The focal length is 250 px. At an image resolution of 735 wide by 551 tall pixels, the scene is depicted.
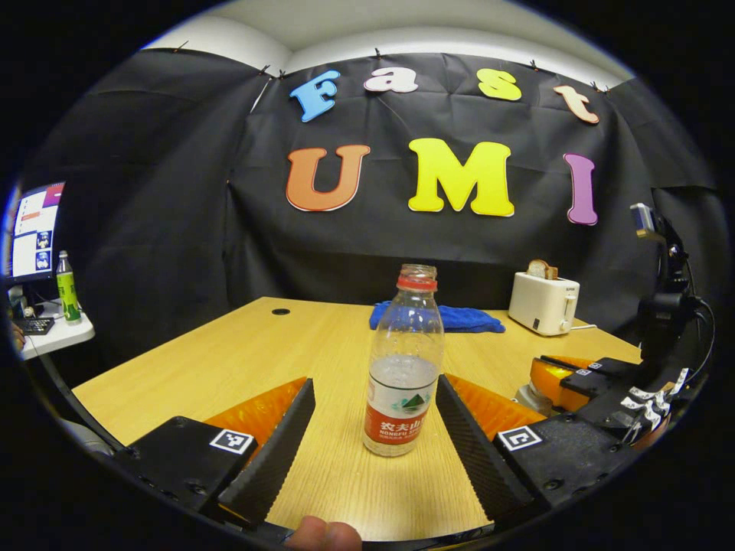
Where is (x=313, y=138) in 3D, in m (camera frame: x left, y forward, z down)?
(0.203, 0.756, -0.570)

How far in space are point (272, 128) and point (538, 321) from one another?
117.7cm

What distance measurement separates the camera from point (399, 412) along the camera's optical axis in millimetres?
162

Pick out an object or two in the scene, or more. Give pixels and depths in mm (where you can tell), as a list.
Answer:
- table (257, 348): 416 mm
- water bottle (401, 366)

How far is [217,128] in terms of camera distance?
67.4 centimetres

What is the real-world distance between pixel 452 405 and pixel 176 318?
2.892 feet

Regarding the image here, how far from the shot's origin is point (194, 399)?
0.23 meters

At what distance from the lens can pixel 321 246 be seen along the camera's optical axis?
0.77 meters

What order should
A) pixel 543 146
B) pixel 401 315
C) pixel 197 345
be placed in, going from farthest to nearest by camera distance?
pixel 543 146
pixel 197 345
pixel 401 315

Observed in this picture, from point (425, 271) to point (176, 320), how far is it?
854mm

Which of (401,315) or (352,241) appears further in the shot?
(352,241)

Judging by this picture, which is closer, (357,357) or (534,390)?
(534,390)

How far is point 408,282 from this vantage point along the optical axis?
0.17m

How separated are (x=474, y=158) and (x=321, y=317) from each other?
731 millimetres

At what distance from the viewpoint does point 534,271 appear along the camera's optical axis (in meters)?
0.56

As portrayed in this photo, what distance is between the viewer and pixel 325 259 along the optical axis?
77.4 centimetres

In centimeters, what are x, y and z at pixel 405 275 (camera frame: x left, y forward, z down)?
(-2.7, 17.4, 0.0)

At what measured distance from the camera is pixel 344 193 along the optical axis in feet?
2.48
